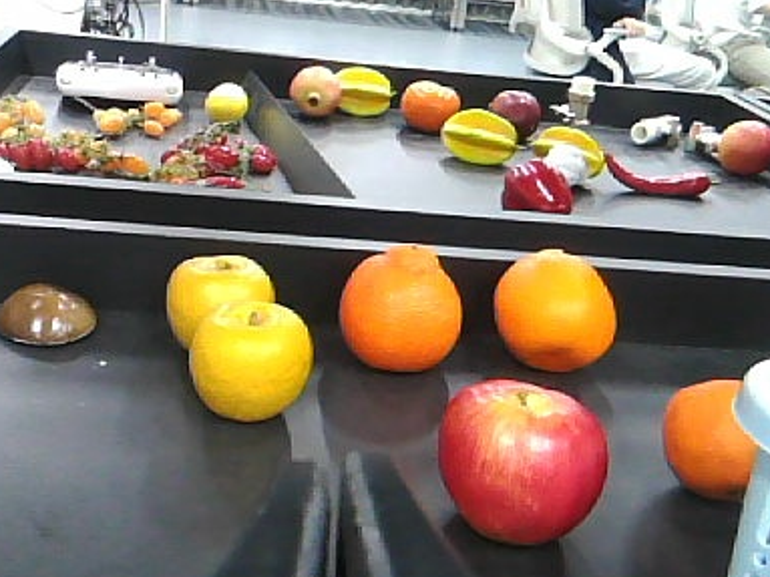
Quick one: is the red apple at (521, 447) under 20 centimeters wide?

yes

